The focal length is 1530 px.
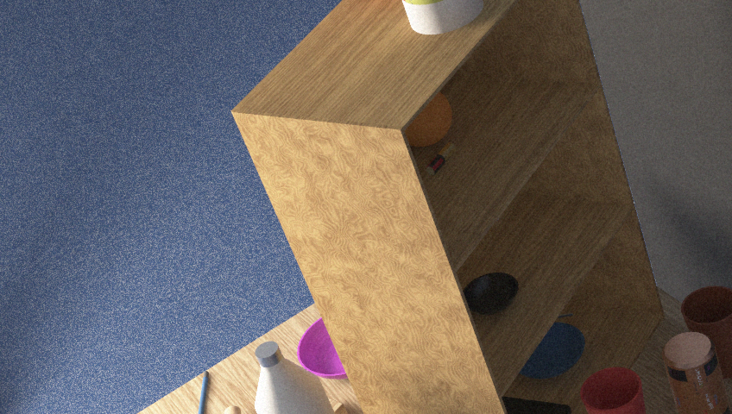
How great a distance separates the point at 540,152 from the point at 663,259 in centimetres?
94.5

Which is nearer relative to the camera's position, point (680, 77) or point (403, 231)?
point (403, 231)

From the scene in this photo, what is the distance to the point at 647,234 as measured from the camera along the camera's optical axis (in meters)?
2.72

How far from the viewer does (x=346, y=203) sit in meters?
1.74

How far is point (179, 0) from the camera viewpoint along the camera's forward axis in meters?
5.76

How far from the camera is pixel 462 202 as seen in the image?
1.81 m

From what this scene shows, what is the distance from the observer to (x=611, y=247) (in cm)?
210.8

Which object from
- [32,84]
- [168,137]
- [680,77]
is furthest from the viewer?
[32,84]

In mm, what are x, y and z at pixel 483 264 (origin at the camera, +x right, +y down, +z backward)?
(157, 76, -2035)

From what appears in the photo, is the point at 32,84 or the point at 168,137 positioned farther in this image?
the point at 32,84

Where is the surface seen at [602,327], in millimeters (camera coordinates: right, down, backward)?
(334, 170, -2163)

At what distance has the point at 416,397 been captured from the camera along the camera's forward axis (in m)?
1.92

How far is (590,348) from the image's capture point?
2.14 metres

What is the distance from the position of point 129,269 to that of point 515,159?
2.69m

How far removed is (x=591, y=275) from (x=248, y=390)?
54.8cm

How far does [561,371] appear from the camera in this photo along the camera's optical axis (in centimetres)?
207.9

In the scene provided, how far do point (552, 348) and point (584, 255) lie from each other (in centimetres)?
22.1

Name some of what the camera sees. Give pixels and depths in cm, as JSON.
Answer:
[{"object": "battery", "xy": [440, 159], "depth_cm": 188.0}]
